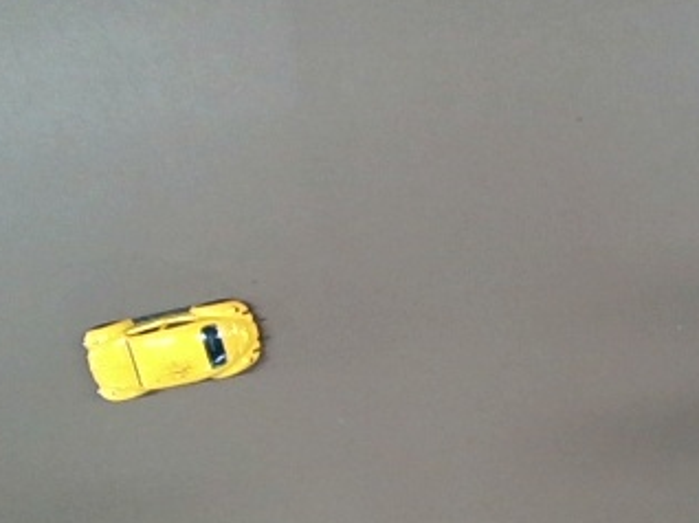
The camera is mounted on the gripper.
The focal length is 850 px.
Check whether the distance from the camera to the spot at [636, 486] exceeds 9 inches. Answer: Yep
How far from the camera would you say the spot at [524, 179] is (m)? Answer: About 0.507 meters from the camera.
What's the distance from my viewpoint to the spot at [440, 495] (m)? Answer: 0.542 meters.
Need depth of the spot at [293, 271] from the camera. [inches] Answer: 21.1 inches, roughly.
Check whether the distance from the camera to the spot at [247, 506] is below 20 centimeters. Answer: Nope
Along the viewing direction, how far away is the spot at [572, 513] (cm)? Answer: The spot at [572, 513] sits about 53.2 centimeters away.
